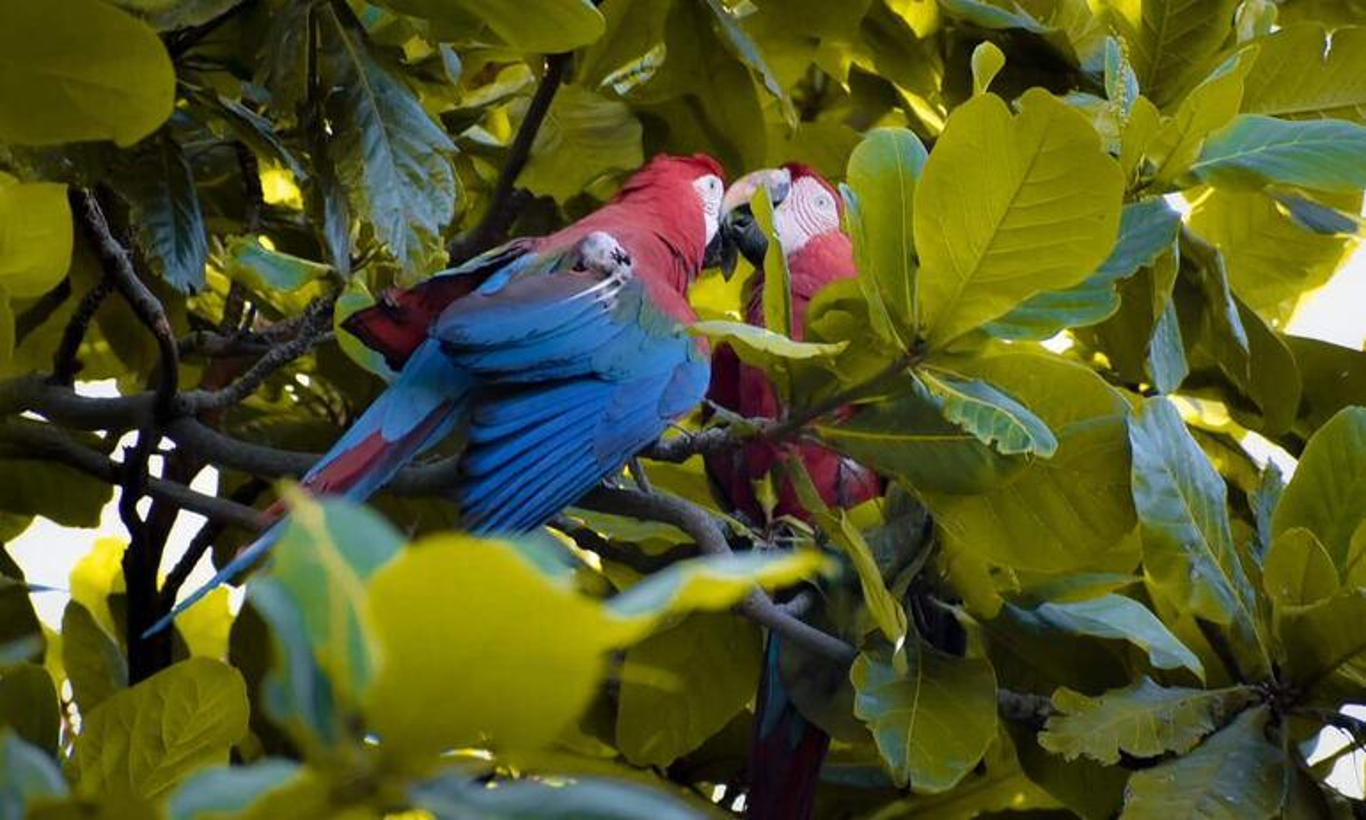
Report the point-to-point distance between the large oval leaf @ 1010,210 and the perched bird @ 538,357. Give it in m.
0.78
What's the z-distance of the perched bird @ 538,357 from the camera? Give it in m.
3.36
